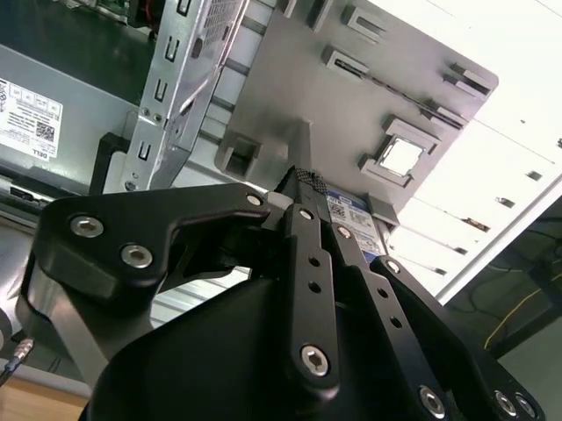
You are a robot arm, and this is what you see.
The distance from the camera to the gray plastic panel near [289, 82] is 33 centimeters.
